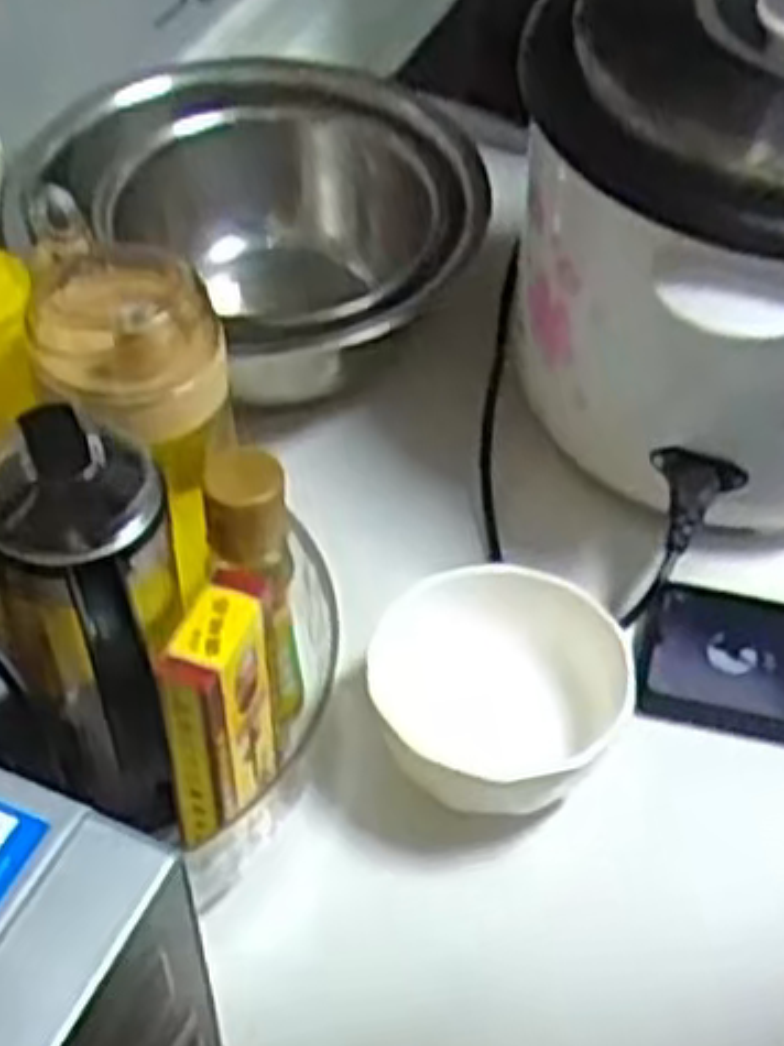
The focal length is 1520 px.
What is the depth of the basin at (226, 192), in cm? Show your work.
Opposite edges: (2, 203), (489, 203)
Physical size ≈ 27.3 cm
Apparent size = 489 − 2 = 487 px
Distance = focal length × physical size / apparent size = 1520 × 27.3 / 487 = 85.2 cm
